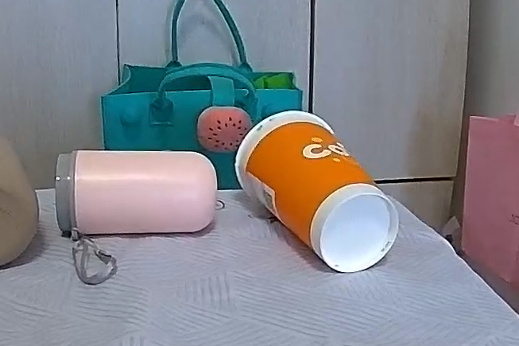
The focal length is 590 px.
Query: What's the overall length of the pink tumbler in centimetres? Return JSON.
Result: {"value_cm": 11.3}
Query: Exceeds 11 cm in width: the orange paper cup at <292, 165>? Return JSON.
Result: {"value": false}
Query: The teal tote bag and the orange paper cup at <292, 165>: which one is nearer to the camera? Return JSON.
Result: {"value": "orange paper cup"}
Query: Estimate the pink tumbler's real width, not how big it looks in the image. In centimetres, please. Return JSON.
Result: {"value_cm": 5.9}
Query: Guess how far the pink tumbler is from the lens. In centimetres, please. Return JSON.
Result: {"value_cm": 40.6}
